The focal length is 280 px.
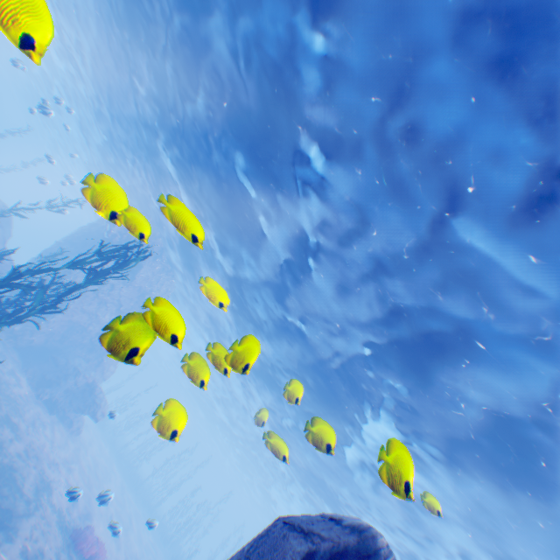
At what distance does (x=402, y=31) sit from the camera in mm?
6309

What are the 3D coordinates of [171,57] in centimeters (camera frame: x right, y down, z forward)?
(-499, -1028, 1293)

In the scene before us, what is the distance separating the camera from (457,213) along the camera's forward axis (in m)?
7.07

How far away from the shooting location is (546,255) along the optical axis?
614cm

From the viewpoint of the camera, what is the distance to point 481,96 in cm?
580

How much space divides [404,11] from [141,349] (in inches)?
332

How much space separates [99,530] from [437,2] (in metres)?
26.2

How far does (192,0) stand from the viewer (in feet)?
34.4

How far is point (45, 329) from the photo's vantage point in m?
20.8

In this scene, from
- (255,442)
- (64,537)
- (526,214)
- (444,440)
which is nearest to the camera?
(526,214)

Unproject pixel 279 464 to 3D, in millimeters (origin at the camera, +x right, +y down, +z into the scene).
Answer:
(-47, 19683, 29922)

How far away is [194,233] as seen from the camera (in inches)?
138

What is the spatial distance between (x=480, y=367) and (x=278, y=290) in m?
9.14

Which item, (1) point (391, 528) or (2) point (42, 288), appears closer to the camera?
(2) point (42, 288)

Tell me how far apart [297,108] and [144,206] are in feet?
68.5

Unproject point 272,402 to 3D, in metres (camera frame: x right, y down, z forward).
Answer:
(-0.61, 10.08, 23.12)

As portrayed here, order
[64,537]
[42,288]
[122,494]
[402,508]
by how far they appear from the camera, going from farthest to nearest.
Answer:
1. [122,494]
2. [402,508]
3. [64,537]
4. [42,288]

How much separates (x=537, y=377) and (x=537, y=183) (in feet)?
16.6

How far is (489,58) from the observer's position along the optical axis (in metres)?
5.48

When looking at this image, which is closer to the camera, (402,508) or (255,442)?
(402,508)

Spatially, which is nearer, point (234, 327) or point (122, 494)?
point (234, 327)

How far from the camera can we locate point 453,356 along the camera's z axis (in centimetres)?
891

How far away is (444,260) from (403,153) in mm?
3114
